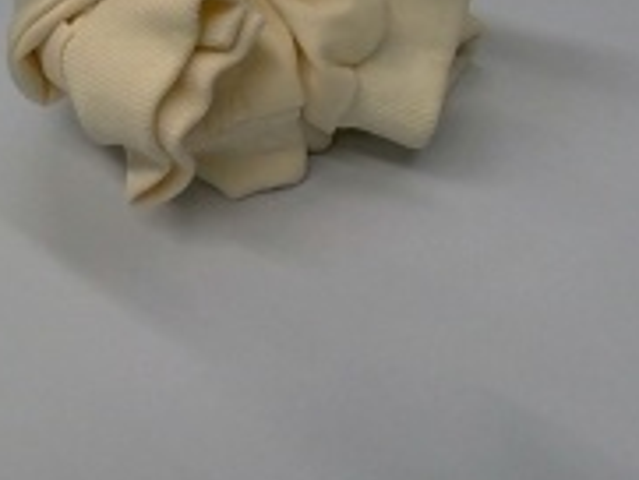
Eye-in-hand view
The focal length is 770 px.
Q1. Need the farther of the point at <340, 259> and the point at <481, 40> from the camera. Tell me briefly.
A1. My answer is the point at <481, 40>.

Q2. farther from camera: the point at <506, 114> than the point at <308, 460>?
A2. yes

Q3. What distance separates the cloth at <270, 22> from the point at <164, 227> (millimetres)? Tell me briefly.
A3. About 71 mm apart.

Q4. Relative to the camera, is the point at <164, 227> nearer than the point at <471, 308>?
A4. no

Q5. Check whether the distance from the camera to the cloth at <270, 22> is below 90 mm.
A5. no

